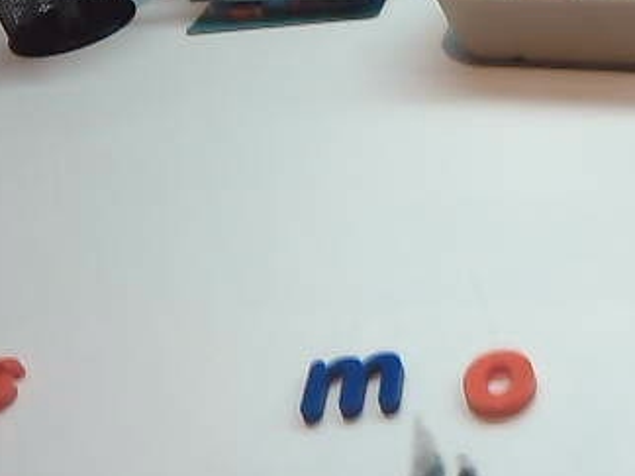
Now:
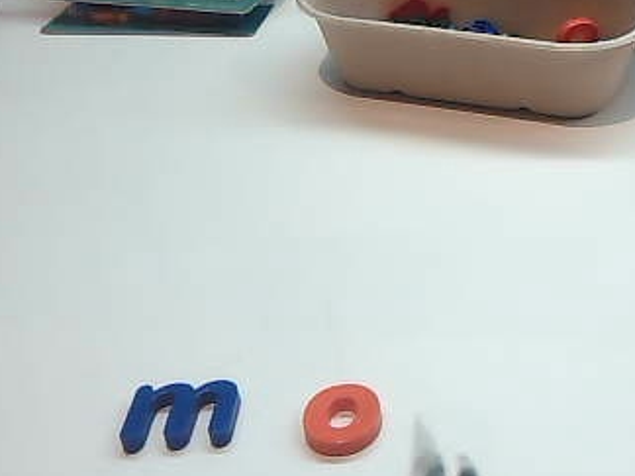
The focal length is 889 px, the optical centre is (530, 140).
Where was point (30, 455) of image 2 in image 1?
[224, 430]
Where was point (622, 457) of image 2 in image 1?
out of view
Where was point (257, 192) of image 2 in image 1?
[397, 170]
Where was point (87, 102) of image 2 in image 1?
[234, 97]
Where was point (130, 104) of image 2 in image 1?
[273, 95]
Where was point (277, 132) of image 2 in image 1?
[409, 109]
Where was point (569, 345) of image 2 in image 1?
out of view
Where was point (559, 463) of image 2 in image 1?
out of view
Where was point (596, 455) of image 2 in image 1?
out of view
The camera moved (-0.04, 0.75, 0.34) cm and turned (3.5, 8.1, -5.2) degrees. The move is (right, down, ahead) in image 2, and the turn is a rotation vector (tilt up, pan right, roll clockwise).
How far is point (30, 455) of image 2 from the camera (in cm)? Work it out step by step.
In image 1: (224, 430)
Lens distortion: small
Corrected for the turn = (224, 430) rotated by (-3.5, -8.1, 5.2) degrees = (36, 475)
Shift in y = 475 - 455 = 20 px
Pixels from centre = 475 - 140 = 335 px
Depth = (focal length * move down - pixels from centre * move ahead) / shift = (889 * 0.75 - 335 * 0.34) / 20 = (666.75 - 113.9) / 20 = 552.85 / 20 = 27.6 cm
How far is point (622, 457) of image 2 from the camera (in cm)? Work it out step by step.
In image 1: out of view, so can't triangulate
Depth by eye ≈ 27.4 cm
